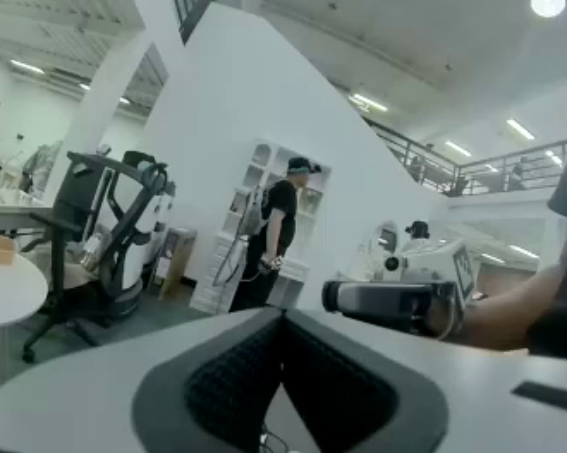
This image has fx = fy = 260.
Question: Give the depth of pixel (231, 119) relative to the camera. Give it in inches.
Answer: 112.7 in

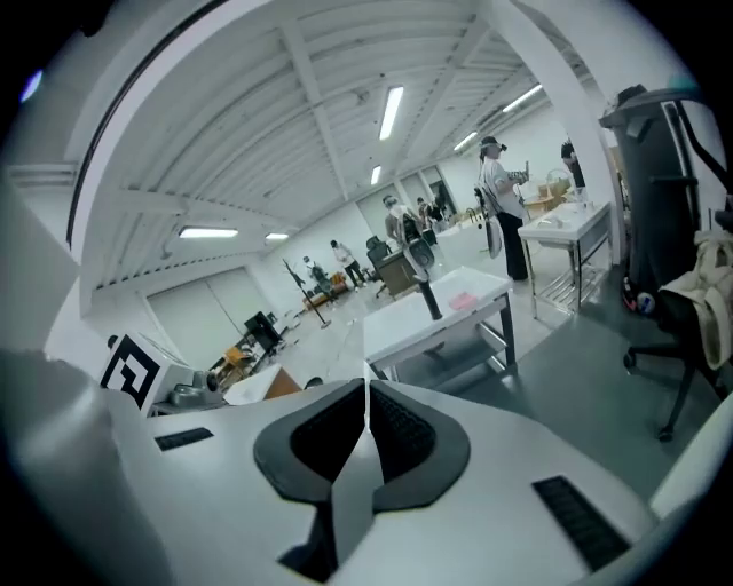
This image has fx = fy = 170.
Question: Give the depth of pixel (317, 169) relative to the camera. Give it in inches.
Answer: 111.1 in

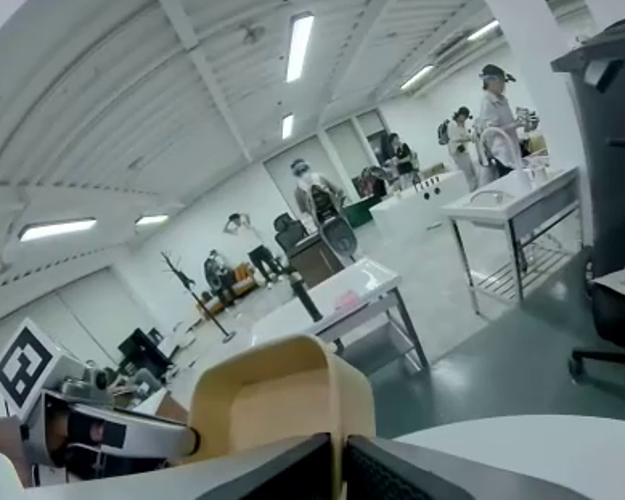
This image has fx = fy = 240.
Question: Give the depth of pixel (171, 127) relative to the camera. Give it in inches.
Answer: 112.5 in

